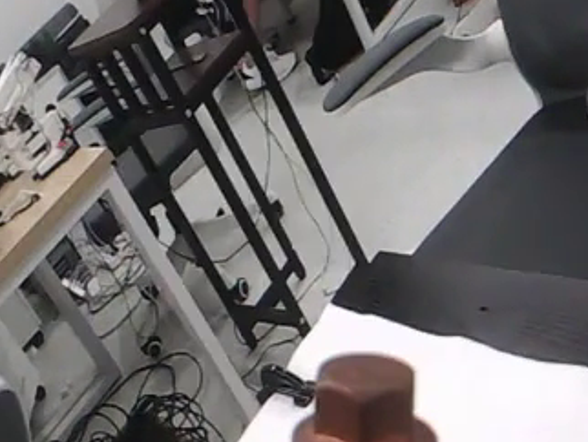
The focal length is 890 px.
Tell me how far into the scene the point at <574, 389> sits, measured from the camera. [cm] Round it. Around 50cm
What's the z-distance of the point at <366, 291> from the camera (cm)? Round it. Around 71cm
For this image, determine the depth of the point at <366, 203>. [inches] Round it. Around 91in
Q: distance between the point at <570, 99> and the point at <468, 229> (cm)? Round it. Around 30cm
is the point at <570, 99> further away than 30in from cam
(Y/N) Y
